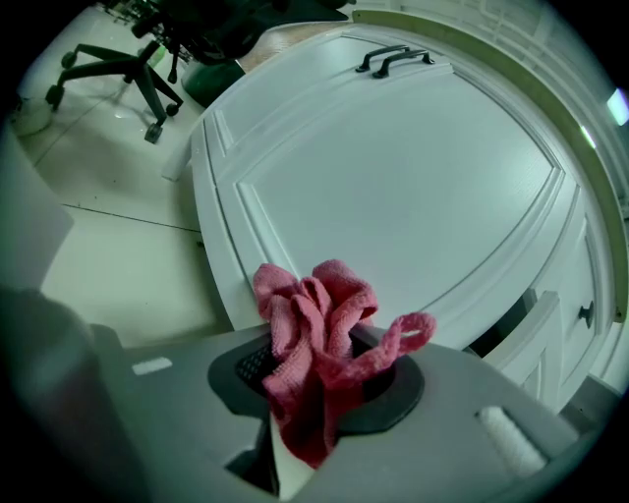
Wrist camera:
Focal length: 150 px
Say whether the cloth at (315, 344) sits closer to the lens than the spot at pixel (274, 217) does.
Yes
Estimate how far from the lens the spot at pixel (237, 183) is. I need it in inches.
Maybe 6.1 in.
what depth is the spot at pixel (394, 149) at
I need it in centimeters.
The depth is 10.8 cm.
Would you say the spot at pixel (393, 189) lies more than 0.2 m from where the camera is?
No
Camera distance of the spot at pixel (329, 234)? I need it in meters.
0.120 m or so.
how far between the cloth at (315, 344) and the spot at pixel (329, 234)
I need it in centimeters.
I get 8.0 cm.
